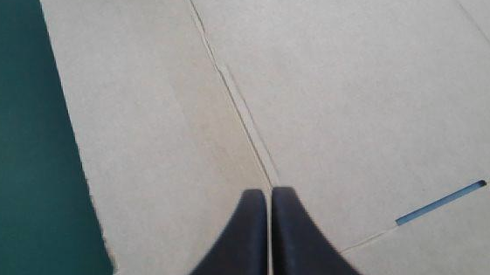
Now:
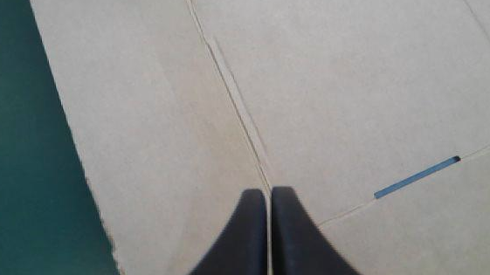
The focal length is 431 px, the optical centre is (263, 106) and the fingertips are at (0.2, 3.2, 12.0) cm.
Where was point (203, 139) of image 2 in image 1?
[213, 162]
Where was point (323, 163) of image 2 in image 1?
[340, 188]
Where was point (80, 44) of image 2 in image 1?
[94, 67]
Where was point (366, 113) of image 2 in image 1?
[383, 137]
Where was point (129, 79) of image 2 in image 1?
[140, 102]
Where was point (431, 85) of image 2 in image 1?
[449, 109]
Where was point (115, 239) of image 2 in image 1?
[117, 260]
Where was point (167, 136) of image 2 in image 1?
[176, 157]
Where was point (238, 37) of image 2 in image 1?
[249, 64]
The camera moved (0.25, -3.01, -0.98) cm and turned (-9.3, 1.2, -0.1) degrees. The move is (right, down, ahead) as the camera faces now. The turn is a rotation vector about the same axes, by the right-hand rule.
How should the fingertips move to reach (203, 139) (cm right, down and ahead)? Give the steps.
Match in image 1: (213, 162)
Lens distortion: small
Without the rotation = (213, 162) rotated by (9.3, -1.2, 0.1) degrees = (204, 92)
Disparity in y = 92 - 139 = -47 px
Pixels from centre = 92 - 106 = -14 px
Depth = (focal length · move down - pixels from centre · move ahead) / disparity = (431 · (-3.01) - (-14) · (-0.98)) / (-47) = (-1297.31 - 13.72) / (-47) = -1311.03 / (-47) = 27.9 cm
Right of the camera = (x - centre x) · depth / focal length = (203 - 263) · 27.9 / 431 = -3.9 cm
Down from the camera = (y - centre y) · depth / focal length = (139 - 106) · 27.9 / 431 = 2.1 cm
Offset = (right, down, depth) - fingertips = (-3.9, 2.1, 27.9) - (0.2, 3.2, 12.0) = (-4.1, -1.1, 15.9) cm
Between the fingers? no
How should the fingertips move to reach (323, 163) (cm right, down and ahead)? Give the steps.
Match in image 1: (340, 188)
Lens distortion: small
Without the rotation = (340, 188) rotated by (9.3, -1.2, 0.1) degrees = (329, 117)
Disparity in y = 117 - 163 = -46 px
Pixels from centre = 117 - 106 = 11 px
Depth = (focal length · move down - pixels from centre · move ahead) / disparity = (431 · (-3.01) - 11 · (-0.98)) / (-46) = (-1297.31 - (-10.78)) / (-46) = -1286.53 / (-46) = 28.0 cm
Right of the camera = (x - centre x) · depth / focal length = (323 - 263) · 28.0 / 431 = 3.9 cm
Down from the camera = (y - centre y) · depth / focal length = (163 - 106) · 28.0 / 431 = 3.7 cm
Offset = (right, down, depth) - fingertips = (3.9, 3.7, 28.0) - (0.2, 3.2, 12.0) = (3.7, 0.5, 16.0) cm
Between the fingers? no
